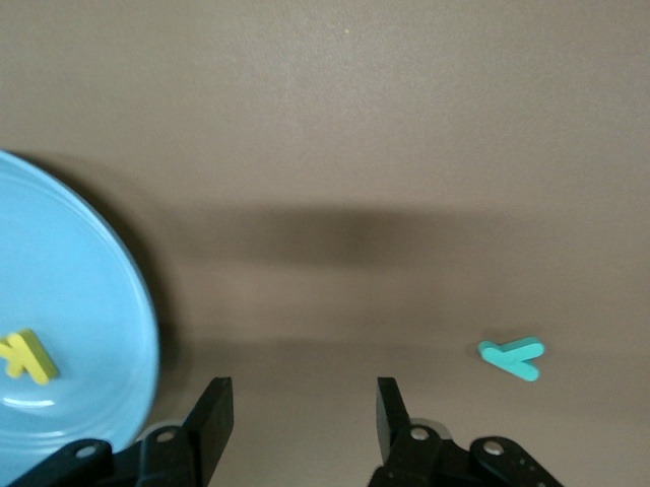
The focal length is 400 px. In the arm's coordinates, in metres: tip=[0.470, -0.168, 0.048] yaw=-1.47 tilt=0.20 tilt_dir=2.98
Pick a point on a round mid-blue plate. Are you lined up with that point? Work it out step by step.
Round mid-blue plate: pixel (73, 286)
Spot straight below the gripper: (315, 330)
Error right in the image ≈ -0.132 m
Error up in the image ≈ 0.027 m
Image right, in the arm's axes = (cos(yaw), sin(yaw)) = (cos(-1.47), sin(-1.47)) = (0.101, -0.995)
Image up, in the arm's axes = (-sin(yaw), cos(yaw)) = (0.995, 0.101)
Move = error right * image right + error up * image up = -0.132 * (0.101, -0.995) + 0.027 * (0.995, 0.101) = (0.014, 0.134) m
Target = tip + move = (0.470, -0.168) + (0.014, 0.134) = (0.484, -0.034) m
Length of the move = sqrt(0.014^2 + 0.134^2) = 0.135 m
Lined up (within 0.02 m)? 0.135 >= 0.02, so no
